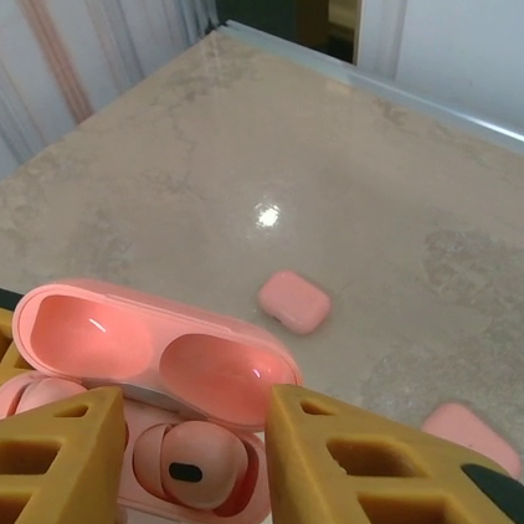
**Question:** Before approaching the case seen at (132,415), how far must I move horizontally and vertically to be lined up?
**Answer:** 0.013 metres left and 0.005 metres down in the end effector's frame.

